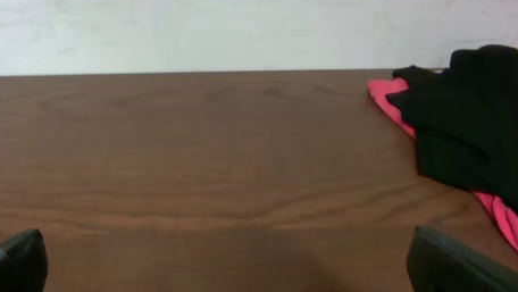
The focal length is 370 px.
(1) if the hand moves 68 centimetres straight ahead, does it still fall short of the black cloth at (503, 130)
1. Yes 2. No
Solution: 2
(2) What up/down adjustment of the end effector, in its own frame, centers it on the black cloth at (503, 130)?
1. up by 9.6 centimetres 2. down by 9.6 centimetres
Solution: 2
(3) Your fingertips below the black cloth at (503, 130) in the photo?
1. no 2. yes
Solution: 2
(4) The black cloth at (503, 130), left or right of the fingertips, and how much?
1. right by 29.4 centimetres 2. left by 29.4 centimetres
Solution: 1
